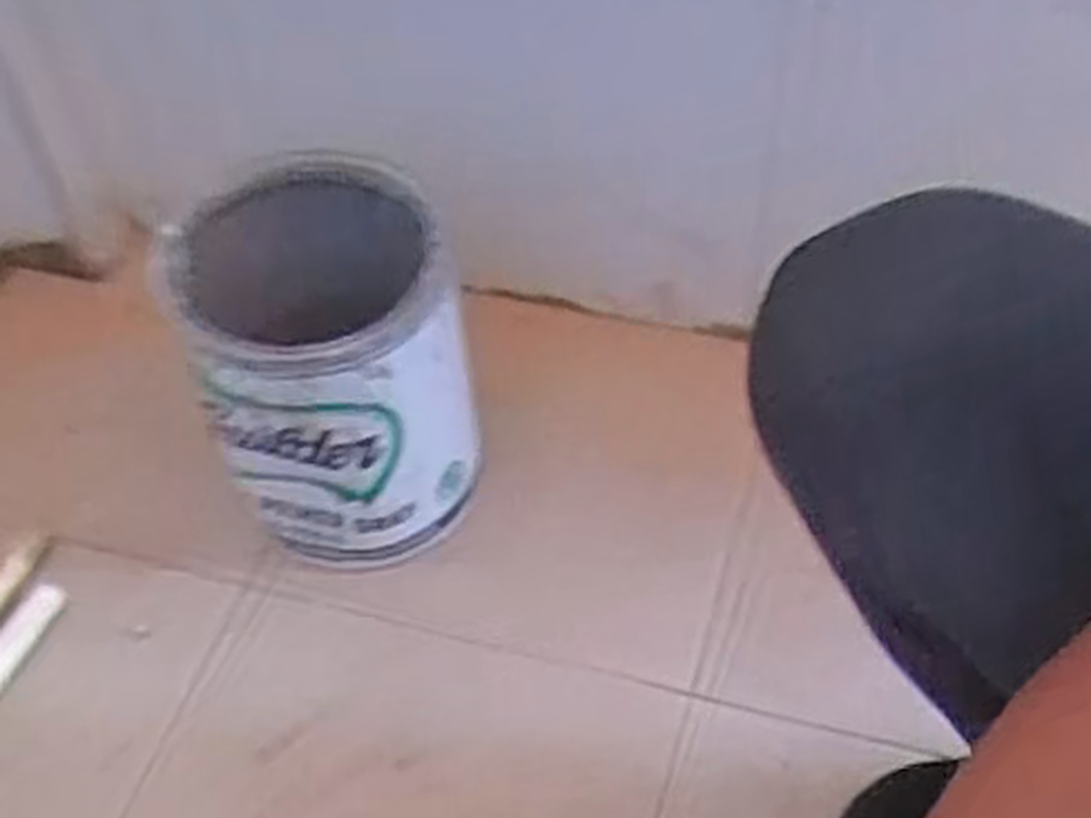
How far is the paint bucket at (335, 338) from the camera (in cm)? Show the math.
Edges: (262, 170), (401, 558)
Real size ≈ 25.4 cm
Size in the image = sqrt((401 - 262)^2 + (558 - 170)^2) = 412 px
Focal length ≈ 1240 px
Depth = focal length * real size / size in the image = 1240 * 25.4 / 412 = 76.4 cm
